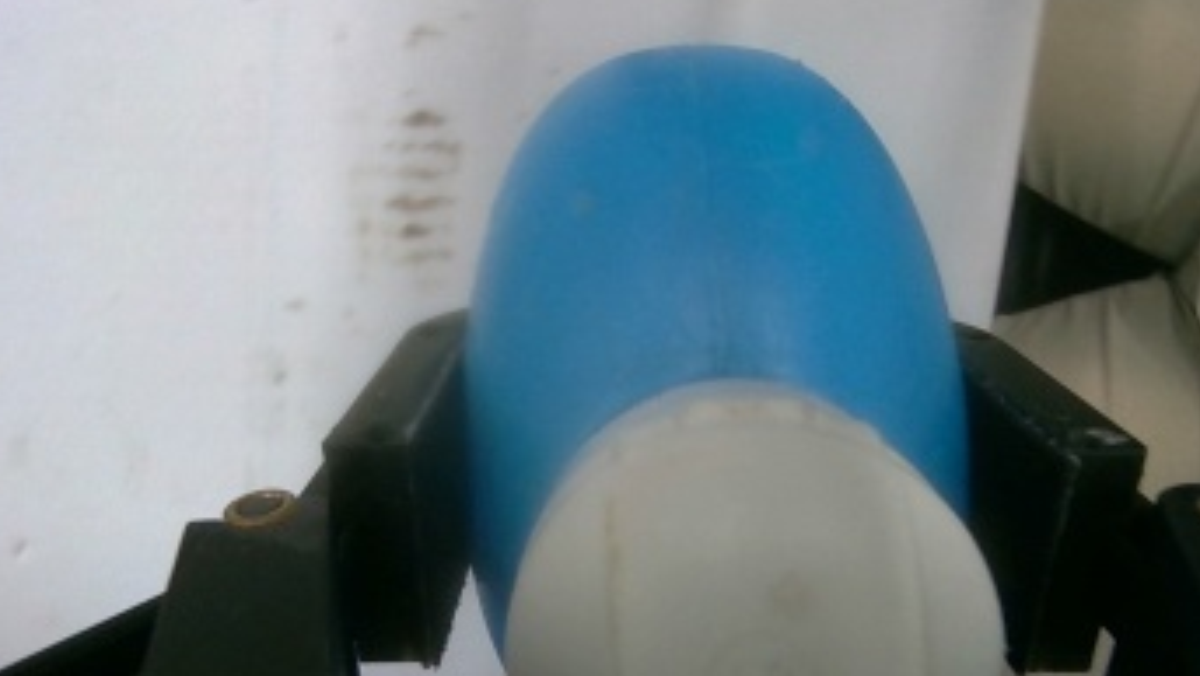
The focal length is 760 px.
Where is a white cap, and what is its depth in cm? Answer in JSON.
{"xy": [757, 614], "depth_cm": 5.6}
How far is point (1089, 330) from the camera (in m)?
0.459
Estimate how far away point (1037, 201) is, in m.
0.513
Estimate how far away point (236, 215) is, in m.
0.317
